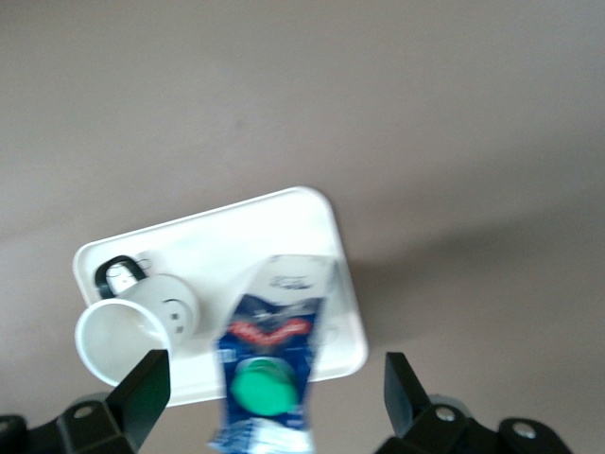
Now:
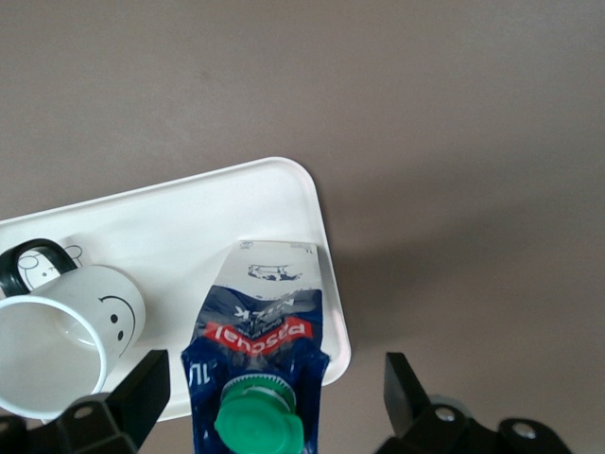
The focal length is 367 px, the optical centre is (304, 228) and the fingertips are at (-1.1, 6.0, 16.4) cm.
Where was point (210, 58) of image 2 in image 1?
[243, 110]
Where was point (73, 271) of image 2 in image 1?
[145, 279]
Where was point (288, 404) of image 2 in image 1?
[287, 378]
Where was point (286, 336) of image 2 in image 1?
[290, 331]
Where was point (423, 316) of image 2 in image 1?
[432, 318]
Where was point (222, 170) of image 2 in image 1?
[254, 199]
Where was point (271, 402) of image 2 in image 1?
[275, 376]
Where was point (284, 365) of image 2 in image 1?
[287, 352]
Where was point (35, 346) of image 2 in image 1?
[120, 336]
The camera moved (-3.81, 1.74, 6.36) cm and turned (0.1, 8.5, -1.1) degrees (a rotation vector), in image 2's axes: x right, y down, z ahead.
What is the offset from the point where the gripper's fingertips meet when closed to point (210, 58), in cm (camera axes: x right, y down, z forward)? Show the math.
In image 1: (243, 110)
Lens distortion: small
Corrected for the turn = (243, 110) rotated by (-0.1, -8.5, 1.1) degrees = (188, 105)
Disparity in y = 105 − 58 = 47 px
Pixels from centre = 105 − 228 = -123 px
Depth = (focal length × move down − pixels from centre × move ahead) / disparity = (367 × 1.74 − (-123) × 6.36) / 47 = (638.58 − (-782.28)) / 47 = 1420.86 / 47 = 30.2 cm
Right of the camera ≈ -7.9 cm
Down from the camera ≈ -14.1 cm
Offset = (right, down, depth) − fingertips = (-7.9, -14.1, 30.2) − (-1.1, 6.0, 16.4) = (-6.8, -20.1, 13.8) cm
Would closing now pinch that exact spot? no
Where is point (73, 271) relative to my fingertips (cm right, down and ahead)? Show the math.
In image 1: (145, 279)
Lens distortion: small
Corrected for the turn = (145, 279) rotated by (-0.1, -8.5, 1.1) degrees = (74, 280)
Disparity in y = 280 − 271 = 9 px, too small to triangulate
Estimated depth ≈ 31.7 cm
Right of the camera ≈ -20.2 cm
Down from the camera ≈ 3.8 cm
Offset = (right, down, depth) − fingertips = (-20.2, 3.8, 31.7) − (-1.1, 6.0, 16.4) = (-19.1, -2.2, 15.3) cm
Would closing now pinch that exact spot? no
